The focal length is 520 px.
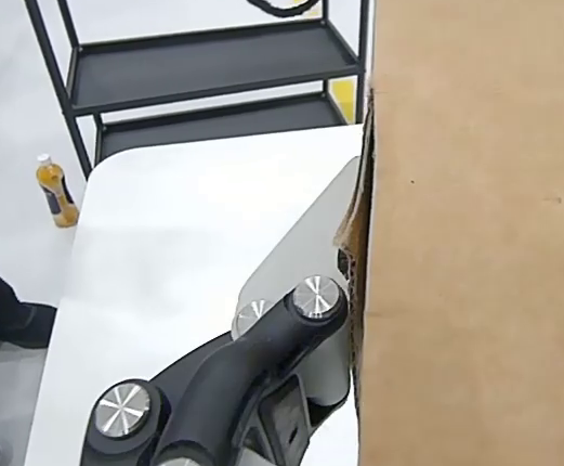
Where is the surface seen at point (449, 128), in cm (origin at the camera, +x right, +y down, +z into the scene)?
(2.7, -1.7, 8.5)

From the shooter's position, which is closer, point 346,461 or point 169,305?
point 346,461

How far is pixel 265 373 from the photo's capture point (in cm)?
8.4

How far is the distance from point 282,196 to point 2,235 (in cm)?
126.1

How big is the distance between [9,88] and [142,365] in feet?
6.693

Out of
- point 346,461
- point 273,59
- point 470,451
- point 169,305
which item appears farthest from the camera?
point 273,59

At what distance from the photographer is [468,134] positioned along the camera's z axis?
83 mm

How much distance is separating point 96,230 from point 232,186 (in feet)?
0.438

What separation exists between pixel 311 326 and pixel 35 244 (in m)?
1.604

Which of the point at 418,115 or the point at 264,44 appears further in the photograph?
the point at 264,44

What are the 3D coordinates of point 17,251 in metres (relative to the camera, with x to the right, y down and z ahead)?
(-0.684, 0.044, 1.536)

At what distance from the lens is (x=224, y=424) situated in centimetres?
7.5

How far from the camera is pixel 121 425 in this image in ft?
0.276

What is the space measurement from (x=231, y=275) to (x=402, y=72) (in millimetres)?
418

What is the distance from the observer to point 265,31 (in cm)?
144.1

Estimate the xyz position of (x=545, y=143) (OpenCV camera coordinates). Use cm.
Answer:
(4.1, -1.3, 7.8)

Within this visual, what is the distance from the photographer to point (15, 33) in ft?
8.168

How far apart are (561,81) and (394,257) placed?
0.054m

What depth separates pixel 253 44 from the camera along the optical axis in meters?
1.384

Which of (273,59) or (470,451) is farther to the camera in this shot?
(273,59)

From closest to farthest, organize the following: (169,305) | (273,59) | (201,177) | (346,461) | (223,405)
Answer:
(223,405) < (346,461) < (169,305) < (201,177) < (273,59)

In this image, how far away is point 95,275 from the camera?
523 millimetres

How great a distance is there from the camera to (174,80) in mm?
1266
